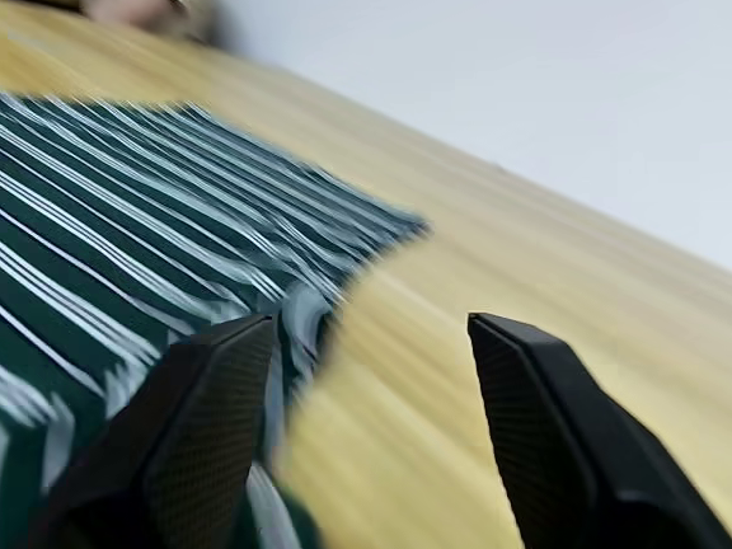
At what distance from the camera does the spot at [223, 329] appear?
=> Approximately 8.4 cm
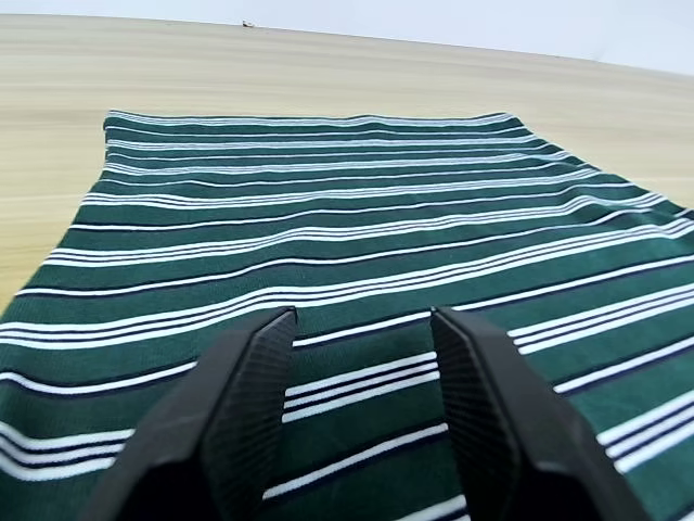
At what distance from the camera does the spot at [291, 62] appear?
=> Approximately 35.9 cm
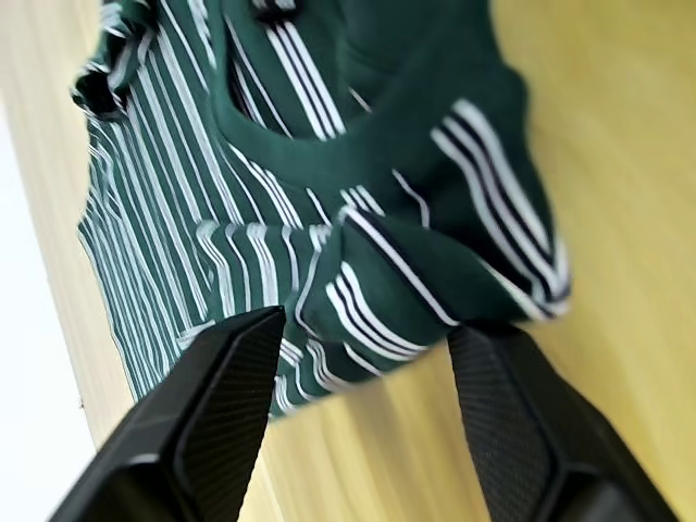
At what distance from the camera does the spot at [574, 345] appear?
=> Approximately 8.4 cm
